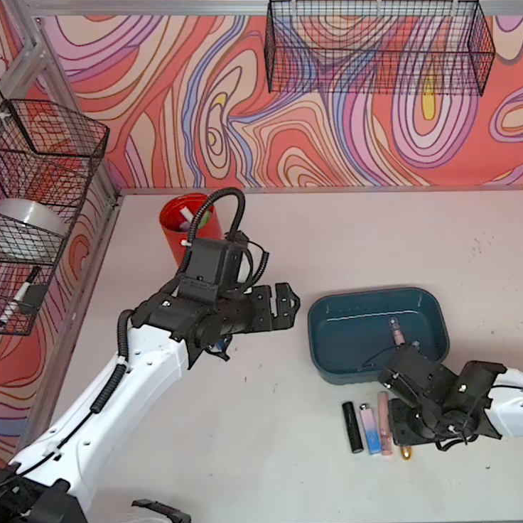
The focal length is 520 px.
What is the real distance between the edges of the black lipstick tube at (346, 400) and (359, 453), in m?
0.09
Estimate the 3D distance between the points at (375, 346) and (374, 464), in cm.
20.5
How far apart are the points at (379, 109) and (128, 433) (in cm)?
82.8
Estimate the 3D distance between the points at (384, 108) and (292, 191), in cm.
30.4
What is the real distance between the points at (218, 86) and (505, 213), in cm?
69.7
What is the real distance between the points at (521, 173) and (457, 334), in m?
0.47
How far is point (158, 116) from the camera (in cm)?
111.2
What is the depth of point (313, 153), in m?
1.19
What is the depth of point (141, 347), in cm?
52.8
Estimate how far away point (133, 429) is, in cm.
49.8
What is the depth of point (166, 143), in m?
1.17
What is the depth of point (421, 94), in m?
1.09
